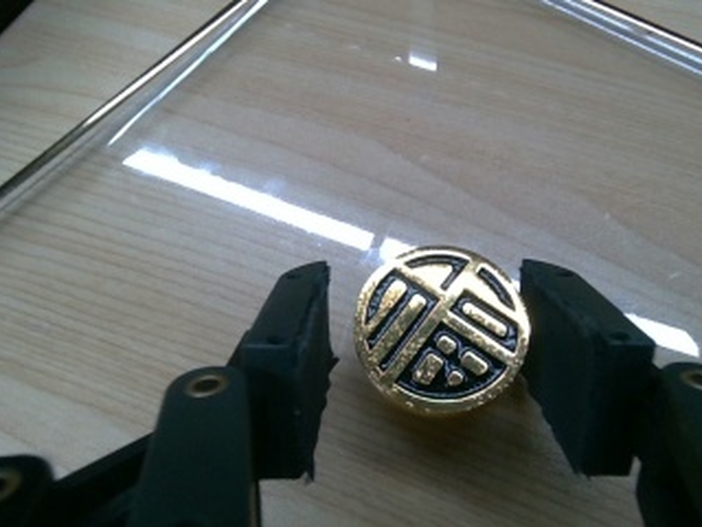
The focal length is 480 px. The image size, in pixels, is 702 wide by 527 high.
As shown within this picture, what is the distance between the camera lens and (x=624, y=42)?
0.15 m

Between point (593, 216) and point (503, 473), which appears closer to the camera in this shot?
point (503, 473)

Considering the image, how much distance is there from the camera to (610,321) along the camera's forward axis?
0.225 ft

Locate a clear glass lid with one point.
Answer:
(248,132)

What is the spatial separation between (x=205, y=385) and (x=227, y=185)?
0.285 ft

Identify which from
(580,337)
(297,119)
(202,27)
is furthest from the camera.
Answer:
(202,27)

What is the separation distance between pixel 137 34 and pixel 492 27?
0.413ft

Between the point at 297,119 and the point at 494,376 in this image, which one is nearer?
the point at 494,376

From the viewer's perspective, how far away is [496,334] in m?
0.08

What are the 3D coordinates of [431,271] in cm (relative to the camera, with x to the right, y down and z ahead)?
(1.4, 0.1, 8.4)

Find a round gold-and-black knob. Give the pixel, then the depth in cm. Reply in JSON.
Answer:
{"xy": [442, 330], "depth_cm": 8.1}

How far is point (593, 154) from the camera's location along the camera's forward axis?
5.33 inches

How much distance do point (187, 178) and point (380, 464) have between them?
0.10 metres

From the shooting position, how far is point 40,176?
0.502ft

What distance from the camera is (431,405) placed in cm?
7.8

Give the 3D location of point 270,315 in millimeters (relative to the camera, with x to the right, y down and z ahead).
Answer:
(-13, 8, 79)

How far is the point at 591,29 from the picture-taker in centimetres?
15.5

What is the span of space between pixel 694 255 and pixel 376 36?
0.12 metres

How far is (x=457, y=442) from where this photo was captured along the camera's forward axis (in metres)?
0.11
